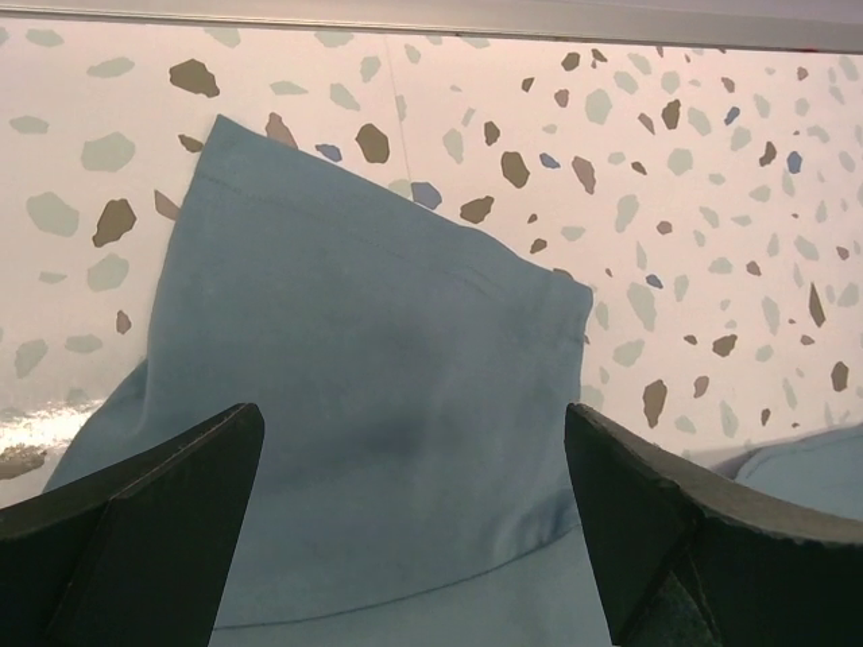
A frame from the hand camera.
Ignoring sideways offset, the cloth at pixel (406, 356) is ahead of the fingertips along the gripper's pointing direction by 6.4 cm.
